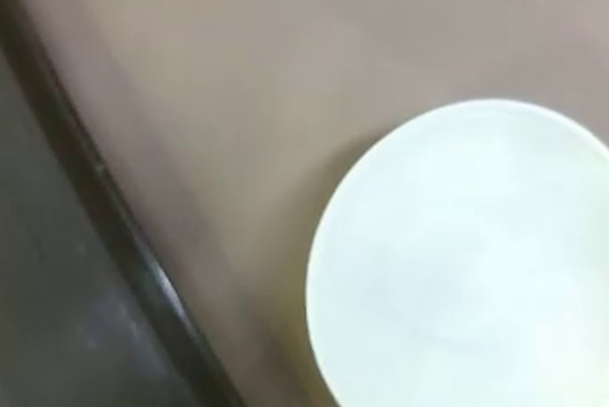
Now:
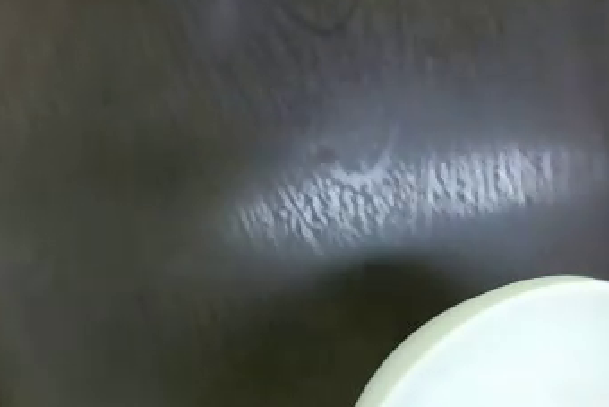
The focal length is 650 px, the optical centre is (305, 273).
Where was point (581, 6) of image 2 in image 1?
[35, 223]
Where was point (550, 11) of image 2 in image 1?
[7, 247]
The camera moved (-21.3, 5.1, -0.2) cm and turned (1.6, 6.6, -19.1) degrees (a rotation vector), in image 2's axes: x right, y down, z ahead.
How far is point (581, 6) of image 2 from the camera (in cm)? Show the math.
In image 1: (35, 223)
Lens distortion: too large to triangulate
Depth ≈ 21.1 cm
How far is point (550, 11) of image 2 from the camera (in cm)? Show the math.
In image 1: (7, 247)
Lens distortion: too large to triangulate
Depth ≈ 21.0 cm
